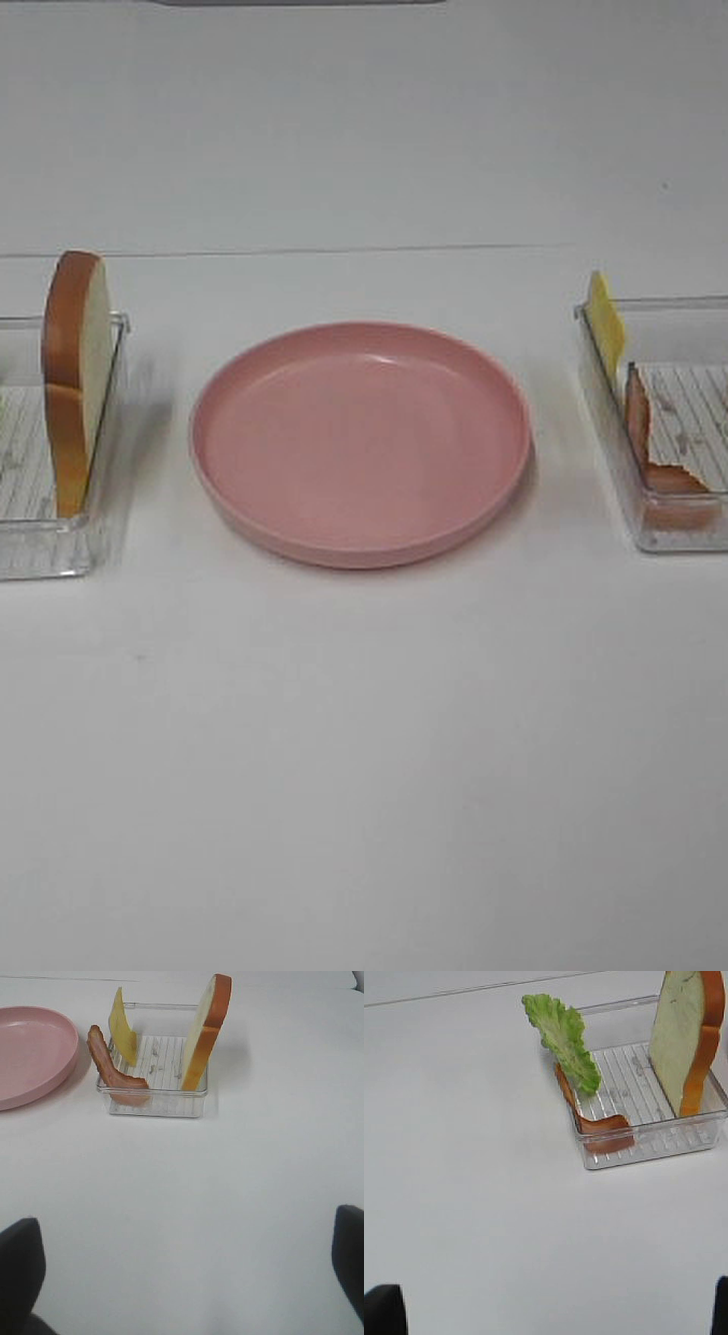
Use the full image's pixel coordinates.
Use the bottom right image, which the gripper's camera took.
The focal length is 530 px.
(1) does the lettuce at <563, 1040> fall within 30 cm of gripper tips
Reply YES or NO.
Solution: NO
